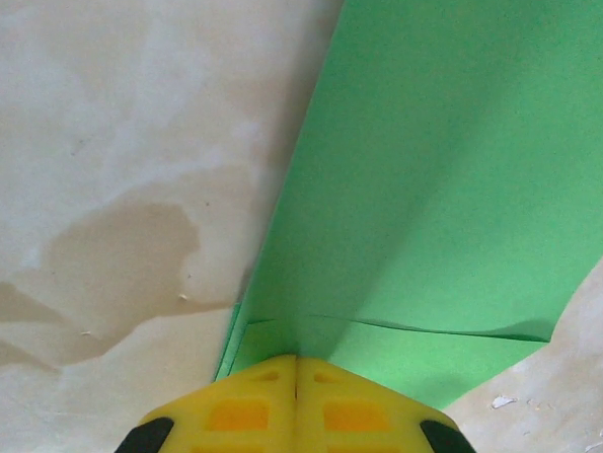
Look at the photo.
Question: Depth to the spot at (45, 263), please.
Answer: 6.5 cm.

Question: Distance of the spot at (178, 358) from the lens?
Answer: That's 8.1 cm.

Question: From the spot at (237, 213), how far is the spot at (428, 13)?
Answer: Close to 4.9 cm.

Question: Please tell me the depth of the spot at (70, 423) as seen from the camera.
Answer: Roughly 7.8 cm from the viewpoint.

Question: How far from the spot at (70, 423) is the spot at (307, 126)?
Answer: Estimated: 7.5 cm.

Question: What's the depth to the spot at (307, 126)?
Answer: Around 7.2 cm.

